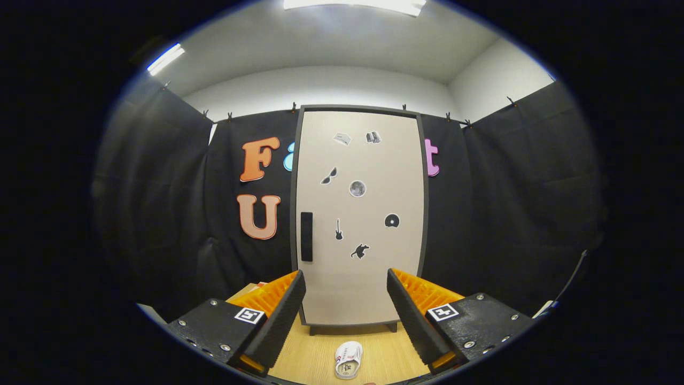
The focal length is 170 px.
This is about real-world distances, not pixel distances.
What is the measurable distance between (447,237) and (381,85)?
1610mm

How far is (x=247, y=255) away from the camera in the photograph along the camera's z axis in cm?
98.9

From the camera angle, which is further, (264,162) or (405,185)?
(264,162)

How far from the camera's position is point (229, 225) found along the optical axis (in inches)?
39.08

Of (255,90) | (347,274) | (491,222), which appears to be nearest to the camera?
(347,274)

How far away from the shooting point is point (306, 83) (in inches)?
49.26

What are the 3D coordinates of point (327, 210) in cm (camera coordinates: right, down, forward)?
(-4.7, 3.2, 45.4)

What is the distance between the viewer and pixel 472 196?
1.03m

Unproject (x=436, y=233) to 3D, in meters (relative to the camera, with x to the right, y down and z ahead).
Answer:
(0.585, 0.251, 1.011)

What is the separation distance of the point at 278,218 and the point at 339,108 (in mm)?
792

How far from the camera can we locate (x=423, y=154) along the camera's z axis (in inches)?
18.78

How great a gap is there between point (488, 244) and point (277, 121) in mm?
1728

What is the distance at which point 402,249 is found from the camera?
462 mm

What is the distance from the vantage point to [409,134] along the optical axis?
479mm

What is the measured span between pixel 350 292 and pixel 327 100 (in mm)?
1517

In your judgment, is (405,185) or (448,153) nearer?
(405,185)

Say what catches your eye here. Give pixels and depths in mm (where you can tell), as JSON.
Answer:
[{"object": "dark vertical handle", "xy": [306, 236], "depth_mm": 432}, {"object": "shoe cabinet", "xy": [359, 216], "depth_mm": 459}, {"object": "wooden floor", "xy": [315, 353]}]

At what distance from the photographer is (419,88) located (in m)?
1.34
